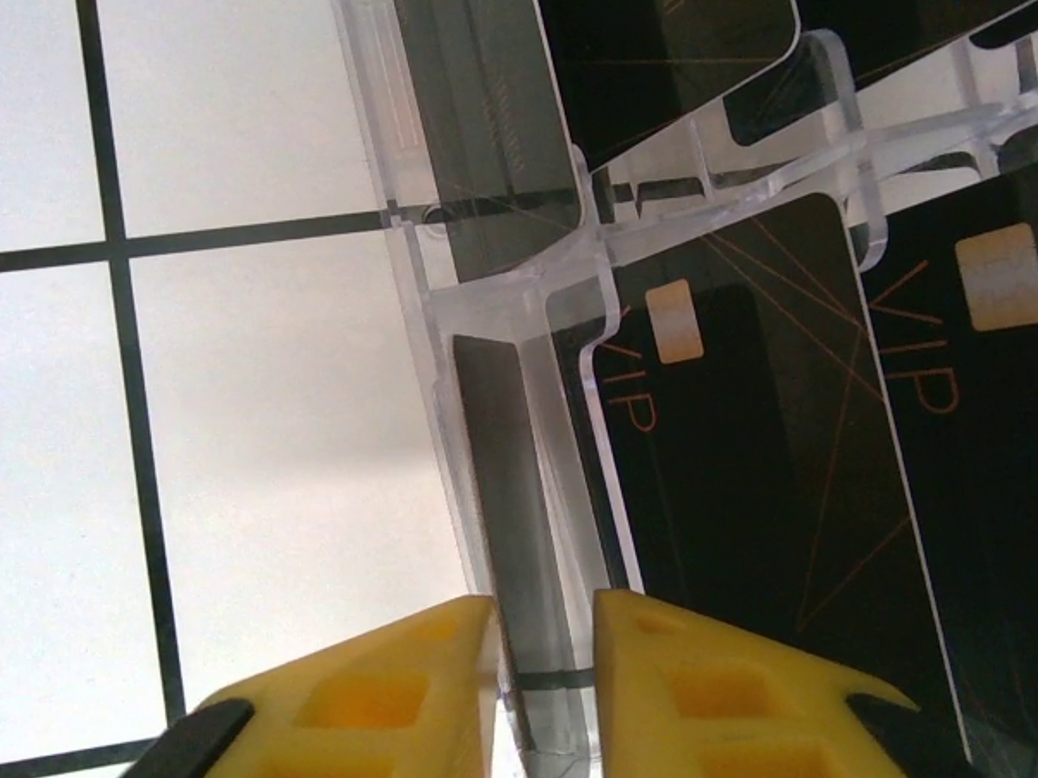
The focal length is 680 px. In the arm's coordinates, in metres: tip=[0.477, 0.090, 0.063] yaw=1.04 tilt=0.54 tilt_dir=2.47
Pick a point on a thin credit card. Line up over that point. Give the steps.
Thin credit card: at (975, 283)
Spot straight below the gripper: (523, 559)
Gap right in the image ≈ 0.048 m
Gap up in the image ≈ 0.043 m
Image right, in the arm's axes = (cos(yaw), sin(yaw)) = (cos(1.04), sin(1.04)) = (0.506, 0.862)
Image up, in the arm's axes = (-sin(yaw), cos(yaw)) = (-0.862, 0.506)
Move = gap right × image right + gap up × image up = 0.048 × (0.506, 0.862) + 0.043 × (-0.862, 0.506) = (-0.013, 0.063) m
Target = tip + move = (0.477, 0.090) + (-0.013, 0.063) = (0.464, 0.153) m
Length of the move = √((-0.013)² + 0.063²) = 0.064 m
Lined up already (within 0.02 m)? 0.064 ≥ 0.02, so no
